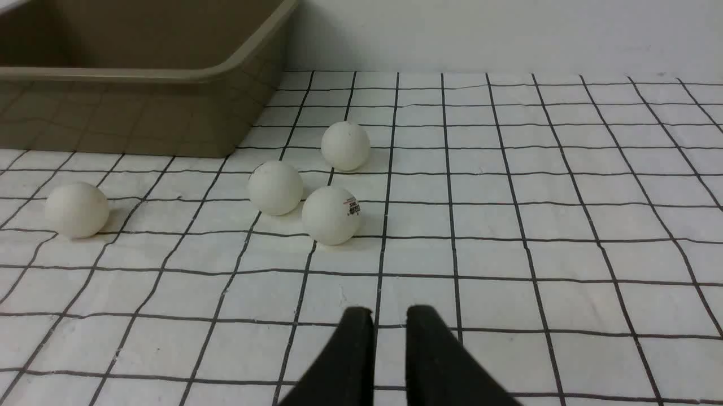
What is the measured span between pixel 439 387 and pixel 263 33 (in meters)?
0.41

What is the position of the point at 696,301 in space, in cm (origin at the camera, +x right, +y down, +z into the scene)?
(19.1, 5.3, 30.4)

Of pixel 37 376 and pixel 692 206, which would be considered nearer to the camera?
pixel 37 376

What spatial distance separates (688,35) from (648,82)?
56 mm

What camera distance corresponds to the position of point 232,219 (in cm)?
38.3

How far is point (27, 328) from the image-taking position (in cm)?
30.9

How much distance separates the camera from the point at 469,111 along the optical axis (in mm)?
500

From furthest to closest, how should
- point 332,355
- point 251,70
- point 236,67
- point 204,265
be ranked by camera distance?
point 251,70, point 236,67, point 204,265, point 332,355

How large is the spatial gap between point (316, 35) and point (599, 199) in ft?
1.15

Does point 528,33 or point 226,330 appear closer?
point 226,330

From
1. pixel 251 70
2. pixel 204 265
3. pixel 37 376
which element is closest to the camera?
pixel 37 376

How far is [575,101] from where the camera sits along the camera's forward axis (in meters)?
0.51

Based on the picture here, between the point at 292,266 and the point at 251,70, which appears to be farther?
the point at 251,70

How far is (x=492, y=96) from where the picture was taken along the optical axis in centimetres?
52.4

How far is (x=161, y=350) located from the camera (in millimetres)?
292

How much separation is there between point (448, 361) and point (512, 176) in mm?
341

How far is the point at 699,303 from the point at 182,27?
537 millimetres

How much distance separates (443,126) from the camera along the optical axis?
1.573 feet

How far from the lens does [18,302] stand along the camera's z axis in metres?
0.33

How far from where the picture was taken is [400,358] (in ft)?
0.92

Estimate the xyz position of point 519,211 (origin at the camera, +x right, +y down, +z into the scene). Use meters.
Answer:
(0.108, -0.001, 0.376)

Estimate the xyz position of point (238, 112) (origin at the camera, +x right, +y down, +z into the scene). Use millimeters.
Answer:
(-116, -86, 441)

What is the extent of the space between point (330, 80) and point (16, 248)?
0.34 meters
